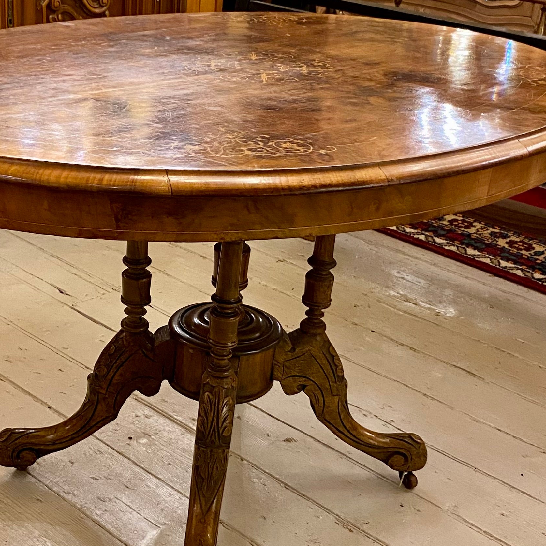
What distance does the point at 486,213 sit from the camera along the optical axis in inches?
113

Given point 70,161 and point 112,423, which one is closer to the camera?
point 70,161

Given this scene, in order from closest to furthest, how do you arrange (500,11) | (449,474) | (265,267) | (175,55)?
(175,55) → (449,474) → (265,267) → (500,11)

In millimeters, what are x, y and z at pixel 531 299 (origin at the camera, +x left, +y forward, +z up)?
(-704, 2612, -71)

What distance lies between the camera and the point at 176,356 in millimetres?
1540

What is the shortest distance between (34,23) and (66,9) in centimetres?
11

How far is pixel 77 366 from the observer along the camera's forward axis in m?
2.04

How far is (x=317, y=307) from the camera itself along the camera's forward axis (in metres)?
1.64

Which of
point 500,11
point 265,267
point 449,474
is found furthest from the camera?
point 500,11

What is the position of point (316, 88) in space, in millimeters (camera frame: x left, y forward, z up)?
(-63, 1383, 270)

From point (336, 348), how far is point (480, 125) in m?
1.09

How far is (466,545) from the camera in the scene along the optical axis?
5.30ft

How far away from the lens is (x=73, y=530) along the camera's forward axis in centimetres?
155

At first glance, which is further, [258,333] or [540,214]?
[540,214]

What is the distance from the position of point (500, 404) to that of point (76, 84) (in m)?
1.22

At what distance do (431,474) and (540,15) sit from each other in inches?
110

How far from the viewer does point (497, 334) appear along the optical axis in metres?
2.39

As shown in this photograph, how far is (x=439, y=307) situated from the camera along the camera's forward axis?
2.51 meters

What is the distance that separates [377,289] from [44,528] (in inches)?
50.2

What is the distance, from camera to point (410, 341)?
2304 mm

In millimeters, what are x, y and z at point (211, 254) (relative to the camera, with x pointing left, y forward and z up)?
(180, 2719, 55)

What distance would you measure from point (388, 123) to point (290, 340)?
515mm

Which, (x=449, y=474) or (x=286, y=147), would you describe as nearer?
(x=286, y=147)
